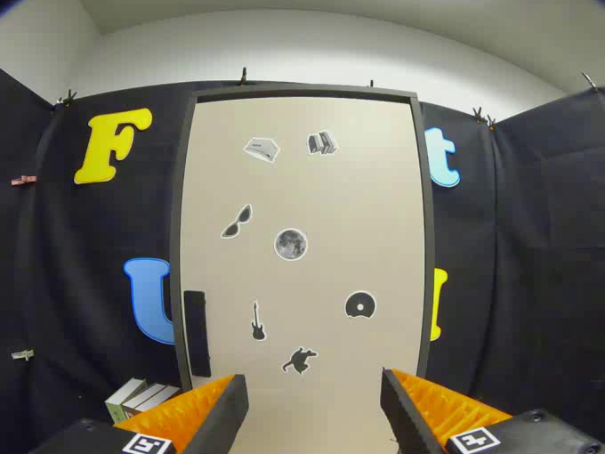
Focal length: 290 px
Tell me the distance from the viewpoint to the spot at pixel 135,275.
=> roughly 81.5cm
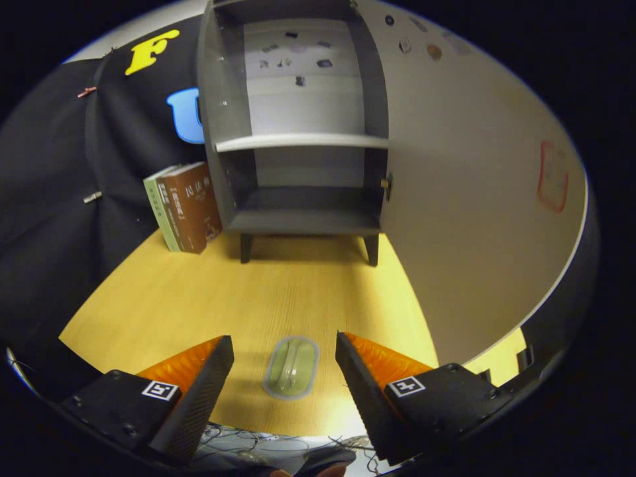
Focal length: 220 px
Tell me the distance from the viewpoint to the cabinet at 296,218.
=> roughly 49.0cm
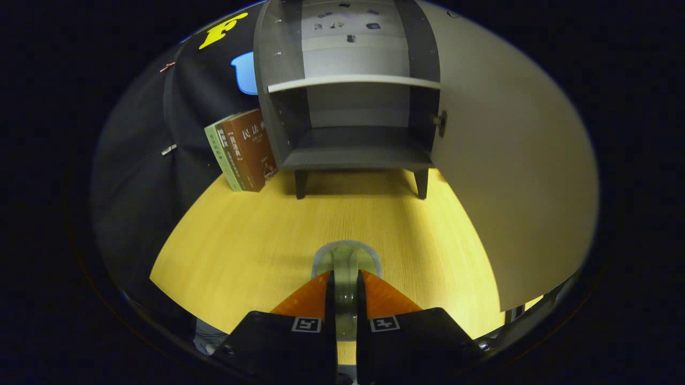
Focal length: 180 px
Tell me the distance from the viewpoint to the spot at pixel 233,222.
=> roughly 39.9cm
